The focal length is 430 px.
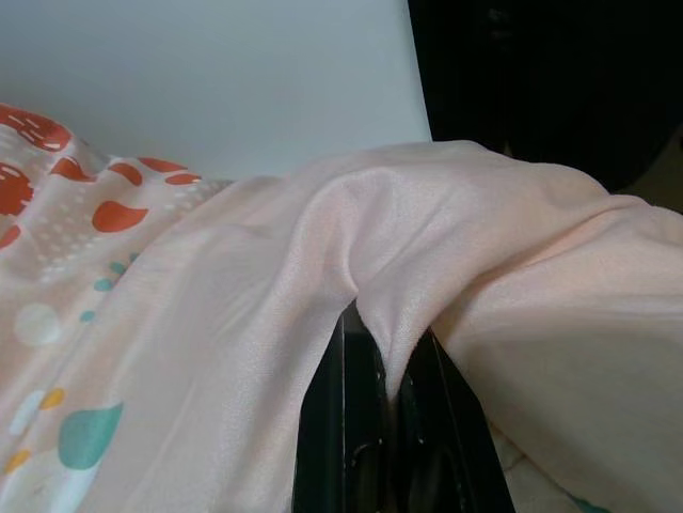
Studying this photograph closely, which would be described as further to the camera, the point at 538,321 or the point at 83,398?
the point at 83,398

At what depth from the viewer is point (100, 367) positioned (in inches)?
5.02

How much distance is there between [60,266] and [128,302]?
32mm

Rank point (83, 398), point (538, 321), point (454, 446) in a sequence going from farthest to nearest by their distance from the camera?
point (83, 398), point (538, 321), point (454, 446)

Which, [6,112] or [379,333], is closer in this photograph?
[379,333]

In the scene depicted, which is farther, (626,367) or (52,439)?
(52,439)

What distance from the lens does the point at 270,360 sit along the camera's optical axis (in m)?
0.095

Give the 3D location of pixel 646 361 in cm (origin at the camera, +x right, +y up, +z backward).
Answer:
(5.8, -2.1, -8.2)

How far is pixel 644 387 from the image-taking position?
0.082m

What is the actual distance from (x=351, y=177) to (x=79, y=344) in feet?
0.323

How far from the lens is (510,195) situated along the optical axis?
0.103 m

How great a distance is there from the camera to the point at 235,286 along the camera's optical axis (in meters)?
0.130

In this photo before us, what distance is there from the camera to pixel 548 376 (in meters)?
0.088

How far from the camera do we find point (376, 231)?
4.59 inches

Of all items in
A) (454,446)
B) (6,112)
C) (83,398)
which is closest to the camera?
(454,446)

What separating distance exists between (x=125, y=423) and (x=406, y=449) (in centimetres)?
8.2

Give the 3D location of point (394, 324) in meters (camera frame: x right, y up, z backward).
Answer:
(0.010, -0.014, -0.081)

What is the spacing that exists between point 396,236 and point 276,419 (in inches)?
2.02

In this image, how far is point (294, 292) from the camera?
4.24 inches

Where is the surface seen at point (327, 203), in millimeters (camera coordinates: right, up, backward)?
(-4, 14, -125)

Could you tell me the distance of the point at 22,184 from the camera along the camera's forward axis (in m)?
0.177

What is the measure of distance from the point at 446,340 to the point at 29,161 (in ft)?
0.628
